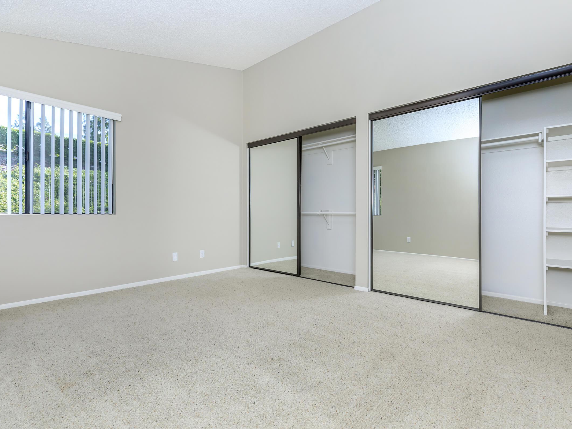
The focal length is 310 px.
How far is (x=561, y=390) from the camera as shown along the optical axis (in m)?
1.64

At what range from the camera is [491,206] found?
10.6ft

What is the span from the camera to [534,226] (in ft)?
9.88

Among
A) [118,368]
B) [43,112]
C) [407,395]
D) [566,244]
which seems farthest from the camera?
[43,112]

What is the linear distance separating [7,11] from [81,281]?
284 centimetres

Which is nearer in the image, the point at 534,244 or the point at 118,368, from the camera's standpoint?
the point at 118,368

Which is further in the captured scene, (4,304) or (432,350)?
(4,304)

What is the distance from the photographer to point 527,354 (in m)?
2.05

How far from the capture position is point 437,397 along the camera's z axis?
160 cm

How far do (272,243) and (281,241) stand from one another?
7.5 inches

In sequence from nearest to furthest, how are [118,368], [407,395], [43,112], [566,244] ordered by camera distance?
[407,395] → [118,368] → [566,244] → [43,112]

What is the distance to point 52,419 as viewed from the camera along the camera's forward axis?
1.51 meters

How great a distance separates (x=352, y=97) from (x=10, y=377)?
3.95m

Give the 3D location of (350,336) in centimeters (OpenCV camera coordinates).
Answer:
(50, 94, 241)

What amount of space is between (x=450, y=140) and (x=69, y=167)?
4192 mm

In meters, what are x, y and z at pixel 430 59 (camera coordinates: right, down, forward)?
(1.48, -1.58, 3.16)

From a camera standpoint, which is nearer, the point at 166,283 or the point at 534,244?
the point at 534,244

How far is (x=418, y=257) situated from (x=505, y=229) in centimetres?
91

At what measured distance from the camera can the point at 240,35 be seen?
409cm

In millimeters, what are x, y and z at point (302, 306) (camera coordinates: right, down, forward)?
(174, 941, 3193)

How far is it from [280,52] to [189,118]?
1.70 metres

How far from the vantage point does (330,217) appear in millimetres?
4472

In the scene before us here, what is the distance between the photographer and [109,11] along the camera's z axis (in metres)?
3.32
